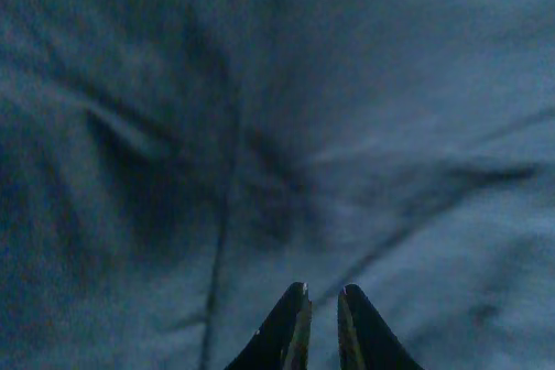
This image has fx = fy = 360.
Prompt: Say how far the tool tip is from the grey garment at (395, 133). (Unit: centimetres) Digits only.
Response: 6.6

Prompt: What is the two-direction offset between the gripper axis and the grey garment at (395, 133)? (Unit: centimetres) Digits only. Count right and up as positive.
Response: [2.7, 2.9]

